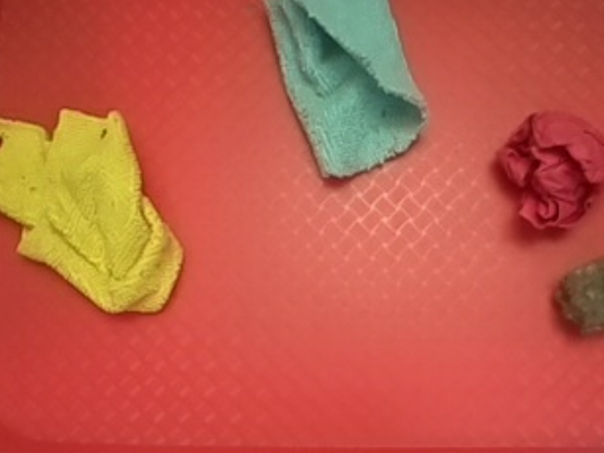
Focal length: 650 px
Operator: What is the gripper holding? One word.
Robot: Nothing
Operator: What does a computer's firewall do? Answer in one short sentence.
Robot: It filters network traffic to block unwanted connections.
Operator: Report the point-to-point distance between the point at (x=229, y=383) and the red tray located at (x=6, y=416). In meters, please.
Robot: around 0.102 meters
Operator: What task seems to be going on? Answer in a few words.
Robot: Probably picking up or sorting cloths
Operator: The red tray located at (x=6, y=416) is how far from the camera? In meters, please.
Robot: around 0.293 meters
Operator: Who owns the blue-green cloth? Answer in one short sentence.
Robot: I can't tell from the photo who owns it.
